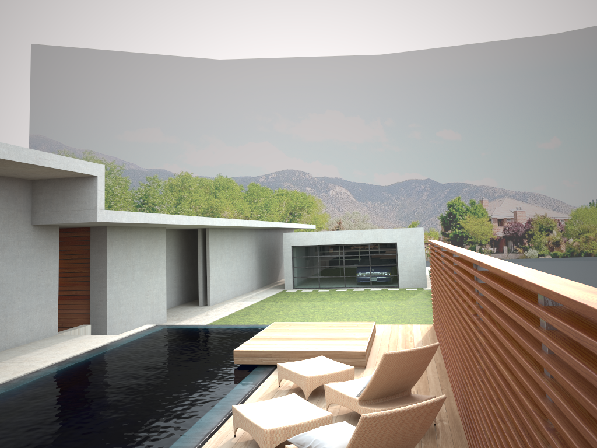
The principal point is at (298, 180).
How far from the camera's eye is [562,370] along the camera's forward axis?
1651mm

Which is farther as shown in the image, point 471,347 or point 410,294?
point 410,294

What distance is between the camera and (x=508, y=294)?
237 centimetres

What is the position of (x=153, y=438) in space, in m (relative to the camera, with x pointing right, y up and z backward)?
(-1.45, -2.56, -5.12)

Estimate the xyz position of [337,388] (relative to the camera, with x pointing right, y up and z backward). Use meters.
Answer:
(0.42, -2.24, -5.58)

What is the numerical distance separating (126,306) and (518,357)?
43.3 ft

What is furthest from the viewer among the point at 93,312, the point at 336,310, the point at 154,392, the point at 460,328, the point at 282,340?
the point at 336,310

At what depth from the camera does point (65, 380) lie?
7.44 m

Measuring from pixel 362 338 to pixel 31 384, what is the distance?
4944 mm

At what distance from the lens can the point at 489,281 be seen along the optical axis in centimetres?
291

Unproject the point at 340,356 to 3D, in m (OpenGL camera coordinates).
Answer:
(0.62, -2.55, -7.50)

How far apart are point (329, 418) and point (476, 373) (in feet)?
5.19

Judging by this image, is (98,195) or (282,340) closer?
(282,340)

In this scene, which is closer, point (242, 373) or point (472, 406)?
point (472, 406)

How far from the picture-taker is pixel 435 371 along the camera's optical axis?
7.12 meters

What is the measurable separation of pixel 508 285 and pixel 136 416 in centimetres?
477

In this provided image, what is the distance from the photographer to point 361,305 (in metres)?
18.5

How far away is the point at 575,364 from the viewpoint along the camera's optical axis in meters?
1.45

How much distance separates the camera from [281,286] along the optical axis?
88.9ft

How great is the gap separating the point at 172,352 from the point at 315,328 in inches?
101

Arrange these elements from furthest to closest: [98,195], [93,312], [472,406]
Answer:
[93,312] > [98,195] > [472,406]

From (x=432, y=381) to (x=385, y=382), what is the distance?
1928 millimetres

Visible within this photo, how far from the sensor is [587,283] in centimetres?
2744
